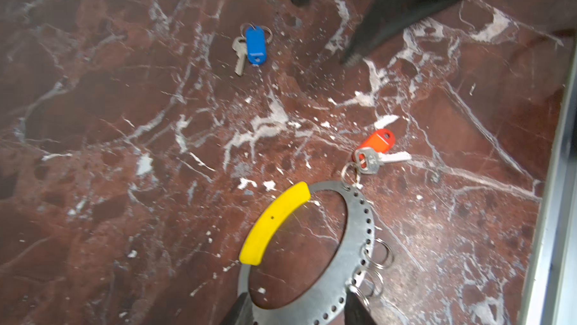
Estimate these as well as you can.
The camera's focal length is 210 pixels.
Q: Aligning with the red-orange key at x=376, y=145. Lateral correction? Vertical correction?
A. 3.1 inches right and 1.0 inches up
B. 3.1 inches right and 1.0 inches down
C. 3.1 inches left and 1.0 inches up
D. 3.1 inches left and 1.0 inches down
A: A
Q: Aligning with the blue key at x=254, y=45. Lateral correction? Vertical correction?
A. 1.8 inches left and 4.3 inches up
B. 1.8 inches right and 4.3 inches up
C. 1.8 inches left and 4.3 inches down
D. 1.8 inches right and 4.3 inches down
A: A
Q: remaining end effector advance to the red-orange key at x=376, y=145?
A. 2.9 inches
B. 5.5 inches
A: B
Q: what is distance of the blue key at x=254, y=45 to the camera
A. 20.7 inches
B. 9.7 inches
A: B
